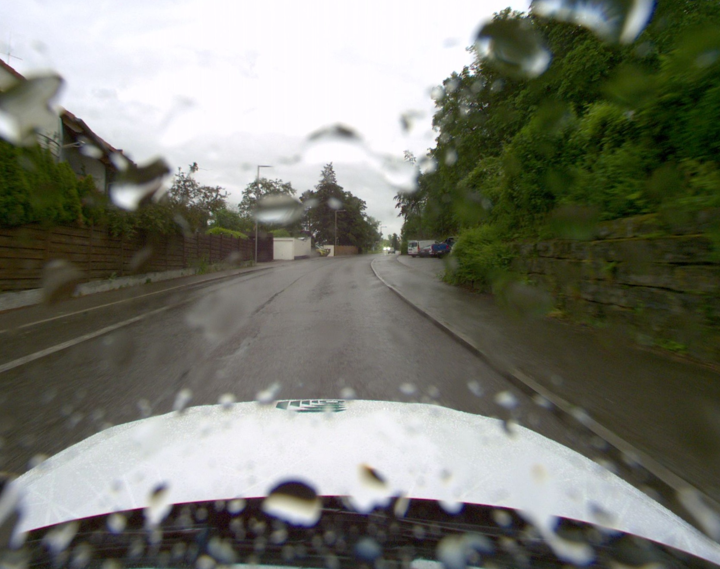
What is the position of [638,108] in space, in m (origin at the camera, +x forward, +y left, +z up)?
(7.30, -4.49, 2.88)

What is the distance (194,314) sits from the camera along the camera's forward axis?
9304 millimetres

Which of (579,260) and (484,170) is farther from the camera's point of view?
(484,170)

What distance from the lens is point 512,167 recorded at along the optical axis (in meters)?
12.0

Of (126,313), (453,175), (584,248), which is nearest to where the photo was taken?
(584,248)

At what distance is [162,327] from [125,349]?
6.05 ft

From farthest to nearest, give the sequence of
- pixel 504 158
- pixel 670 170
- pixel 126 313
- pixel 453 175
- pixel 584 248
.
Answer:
pixel 453 175
pixel 504 158
pixel 126 313
pixel 584 248
pixel 670 170

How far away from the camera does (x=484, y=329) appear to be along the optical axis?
741 centimetres

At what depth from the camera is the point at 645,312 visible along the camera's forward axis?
675 centimetres

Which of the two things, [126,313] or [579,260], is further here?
[126,313]

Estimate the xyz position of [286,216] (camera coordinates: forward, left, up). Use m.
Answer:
(72.61, 13.43, 12.03)

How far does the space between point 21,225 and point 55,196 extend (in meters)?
1.12

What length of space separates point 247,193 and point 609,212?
239 ft

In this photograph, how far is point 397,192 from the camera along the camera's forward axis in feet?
227

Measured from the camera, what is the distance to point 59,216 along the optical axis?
953 cm

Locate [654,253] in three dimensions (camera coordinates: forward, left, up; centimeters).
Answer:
(659, -411, 48)

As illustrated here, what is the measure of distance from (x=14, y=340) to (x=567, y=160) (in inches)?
459

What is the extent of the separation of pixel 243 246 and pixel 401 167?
4681 cm

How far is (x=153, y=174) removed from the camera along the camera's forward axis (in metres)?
16.1

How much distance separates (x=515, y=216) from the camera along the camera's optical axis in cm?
1254

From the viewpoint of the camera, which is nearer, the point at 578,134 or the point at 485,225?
the point at 578,134

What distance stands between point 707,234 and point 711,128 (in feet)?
7.13

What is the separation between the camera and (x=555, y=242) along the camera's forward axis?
9230 millimetres
